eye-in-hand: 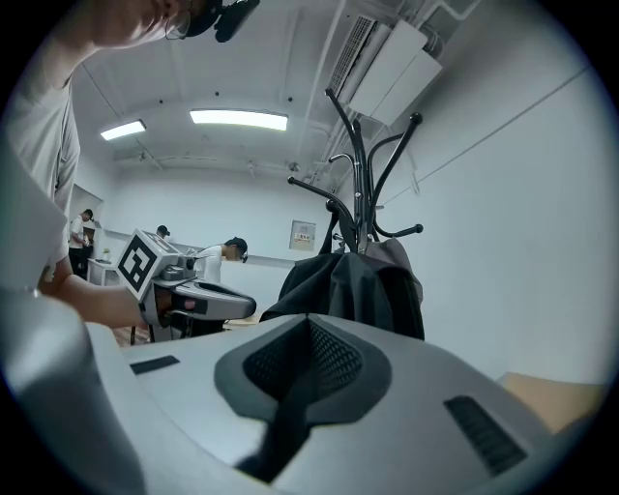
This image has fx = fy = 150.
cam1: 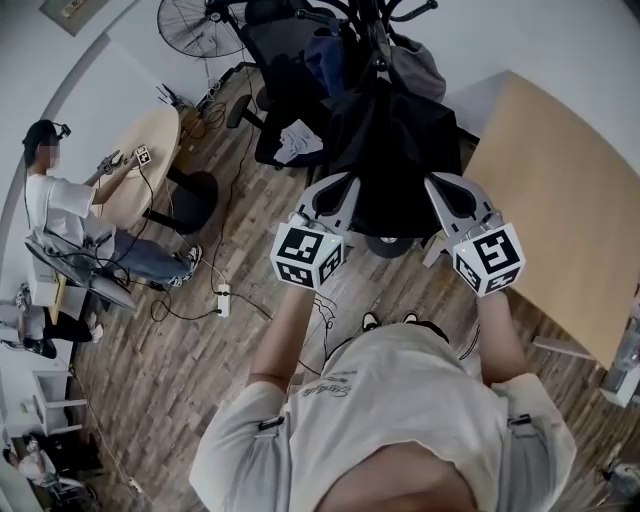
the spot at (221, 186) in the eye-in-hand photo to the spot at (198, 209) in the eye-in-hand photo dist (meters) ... 0.61
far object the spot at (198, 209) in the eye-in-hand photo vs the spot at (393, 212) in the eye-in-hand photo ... spot at (198, 209) in the eye-in-hand photo
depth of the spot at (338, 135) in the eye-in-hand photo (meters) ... 1.73
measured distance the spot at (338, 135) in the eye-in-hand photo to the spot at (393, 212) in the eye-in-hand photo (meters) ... 1.31
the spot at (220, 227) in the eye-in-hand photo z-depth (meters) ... 2.37
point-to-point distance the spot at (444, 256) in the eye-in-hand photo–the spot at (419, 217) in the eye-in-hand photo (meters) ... 0.42
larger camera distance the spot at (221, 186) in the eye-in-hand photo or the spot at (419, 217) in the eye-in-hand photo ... spot at (221, 186) in the eye-in-hand photo
